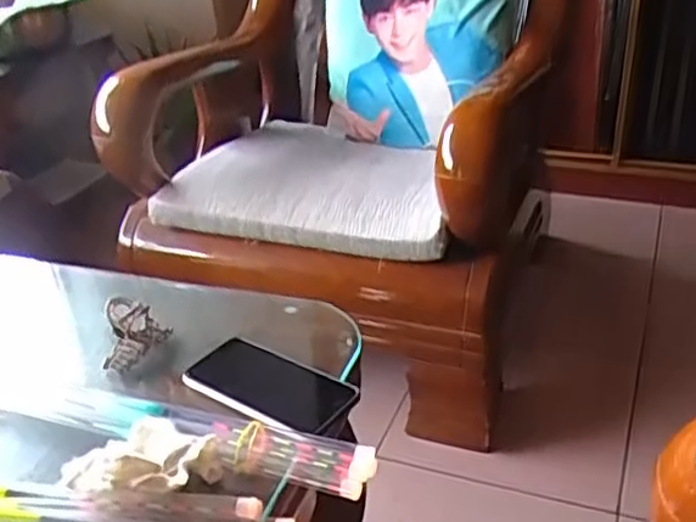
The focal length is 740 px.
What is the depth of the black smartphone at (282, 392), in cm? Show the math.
Edge pixels: (200, 359), (345, 420)
Real size across the view ~ 15.0 cm
Size in the image = sqrt((345 - 200)**2 + (420 - 359)**2) = 157 px
Depth = focal length * real size / size in the image = 740 * 15.0 / 157 = 70.7 cm
